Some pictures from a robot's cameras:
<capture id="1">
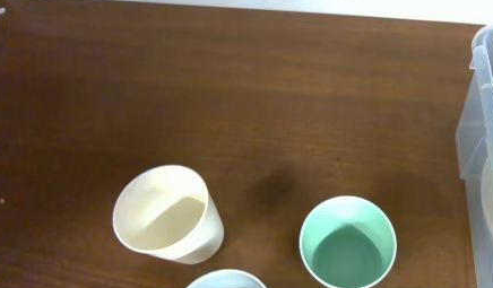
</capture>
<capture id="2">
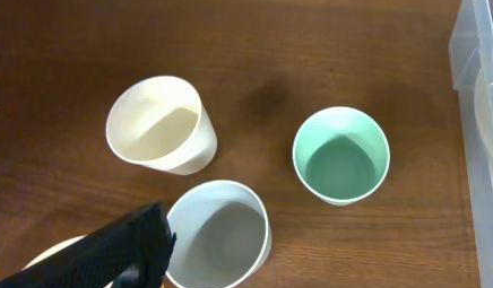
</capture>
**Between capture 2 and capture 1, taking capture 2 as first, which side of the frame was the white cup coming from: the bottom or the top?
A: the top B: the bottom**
A

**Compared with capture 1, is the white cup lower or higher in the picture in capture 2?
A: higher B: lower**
A

